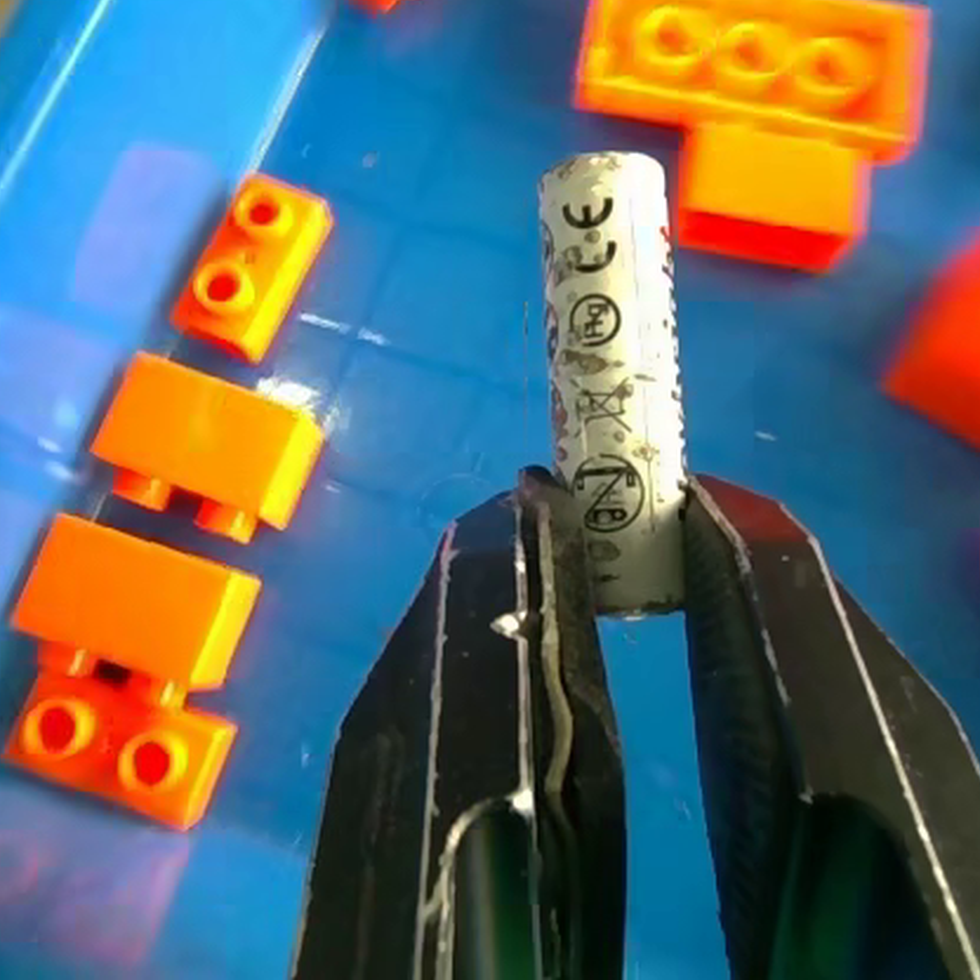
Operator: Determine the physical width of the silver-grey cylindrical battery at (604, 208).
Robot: About 1.3 cm, judging by the image.
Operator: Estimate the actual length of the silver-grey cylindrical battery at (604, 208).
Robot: Maybe 4.7 cm.
